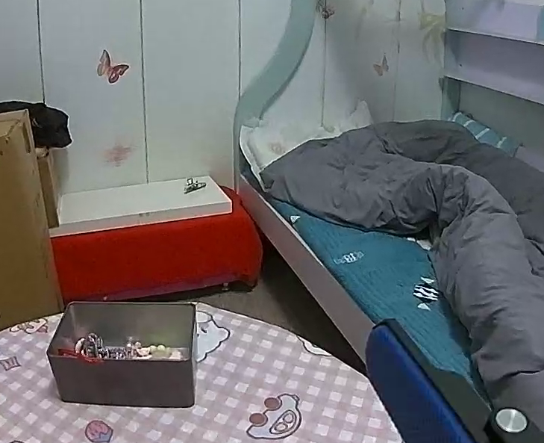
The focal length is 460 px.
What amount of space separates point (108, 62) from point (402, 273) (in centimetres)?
129.3

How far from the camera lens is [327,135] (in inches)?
77.50

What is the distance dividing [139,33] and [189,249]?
850mm

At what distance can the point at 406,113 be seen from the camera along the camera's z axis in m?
2.216

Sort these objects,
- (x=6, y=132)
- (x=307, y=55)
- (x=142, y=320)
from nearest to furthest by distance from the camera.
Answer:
(x=142, y=320), (x=6, y=132), (x=307, y=55)

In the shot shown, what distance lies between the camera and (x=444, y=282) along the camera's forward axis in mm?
1075

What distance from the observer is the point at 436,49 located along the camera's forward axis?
2.151 metres

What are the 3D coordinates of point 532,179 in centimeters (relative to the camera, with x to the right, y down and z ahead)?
(87.7, -12.1, 135.4)

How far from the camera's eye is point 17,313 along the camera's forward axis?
3.761 feet

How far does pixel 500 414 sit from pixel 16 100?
183.8cm

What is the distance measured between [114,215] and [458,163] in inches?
49.65

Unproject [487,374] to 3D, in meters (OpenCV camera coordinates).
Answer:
(0.421, 0.288, 0.776)

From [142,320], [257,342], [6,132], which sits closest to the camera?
[142,320]

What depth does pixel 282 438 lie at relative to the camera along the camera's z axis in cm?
41.2

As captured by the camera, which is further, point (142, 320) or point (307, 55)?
point (307, 55)

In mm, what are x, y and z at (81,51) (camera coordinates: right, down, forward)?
(-706, -649, 1555)

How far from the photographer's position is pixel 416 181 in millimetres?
1329

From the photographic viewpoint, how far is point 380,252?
1.319 meters

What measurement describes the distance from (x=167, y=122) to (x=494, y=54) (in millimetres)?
1542

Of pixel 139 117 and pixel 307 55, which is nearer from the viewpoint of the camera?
pixel 139 117

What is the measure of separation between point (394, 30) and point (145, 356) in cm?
199.8

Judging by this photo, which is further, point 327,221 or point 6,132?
point 327,221

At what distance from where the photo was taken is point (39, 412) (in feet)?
1.326
